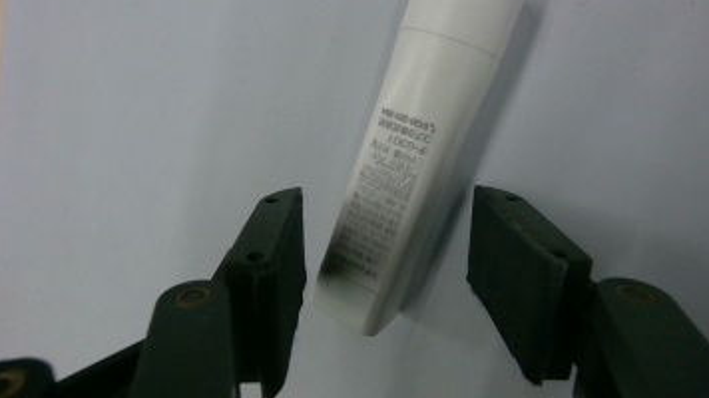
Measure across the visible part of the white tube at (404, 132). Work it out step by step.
Real size ~ 2.1 cm
Edges: (372, 119), (457, 154)
Size in pixels = sqrt((457 - 372)**2 + (154 - 119)**2) = 92 px
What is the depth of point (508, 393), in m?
0.110
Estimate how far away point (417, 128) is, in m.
0.095
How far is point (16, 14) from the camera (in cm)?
20.1
